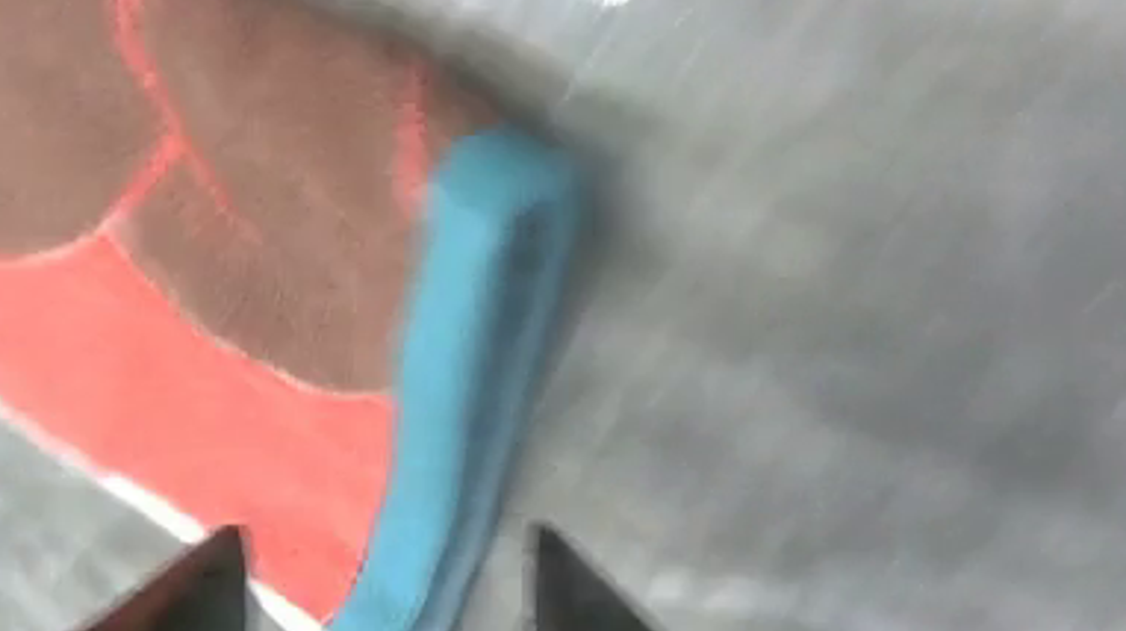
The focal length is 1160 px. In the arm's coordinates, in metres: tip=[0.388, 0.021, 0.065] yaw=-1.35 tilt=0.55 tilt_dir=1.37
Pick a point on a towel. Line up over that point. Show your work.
Towel: at (178, 213)
Where the gripper would land: (531, 385)
Error right in the image ≈ -0.063 m
Error up in the image ≈ 0.015 m
Image right, in the arm's axes = (cos(yaw), sin(yaw)) = (cos(-1.35), sin(-1.35)) = (0.219, -0.976)
Image up, in the arm's axes = (-sin(yaw), cos(yaw)) = (0.976, 0.219)
Move = error right · image right + error up · image up = -0.063 · (0.219, -0.976) + 0.015 · (0.976, 0.219) = (0.001, 0.065) m
New position = tip + move = (0.388, 0.021) + (0.001, 0.065) = (0.389, 0.086) m
Distance to move = √(0.001² + 0.065²) = 0.065 m
Already lined up (within 0.02 m)? 0.065 ≥ 0.02, so no
